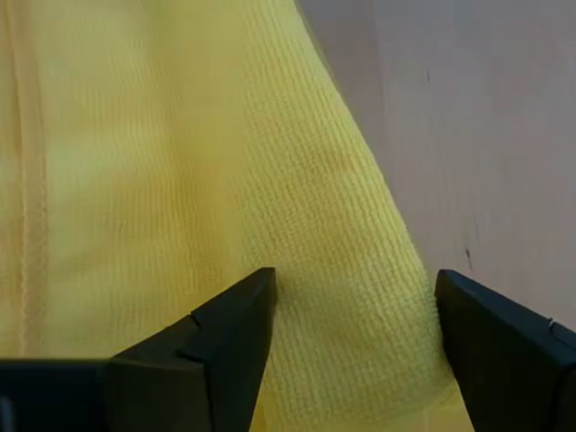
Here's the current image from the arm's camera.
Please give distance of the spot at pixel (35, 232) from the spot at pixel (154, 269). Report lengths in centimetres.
Straight line: 4.1 cm.
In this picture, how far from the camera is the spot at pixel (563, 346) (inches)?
Estimated at 2.3 in.
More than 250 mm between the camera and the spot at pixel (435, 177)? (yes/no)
no
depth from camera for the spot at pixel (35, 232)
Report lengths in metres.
The spot at pixel (35, 232) sits about 0.135 m away.
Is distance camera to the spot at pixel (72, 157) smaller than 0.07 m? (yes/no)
no
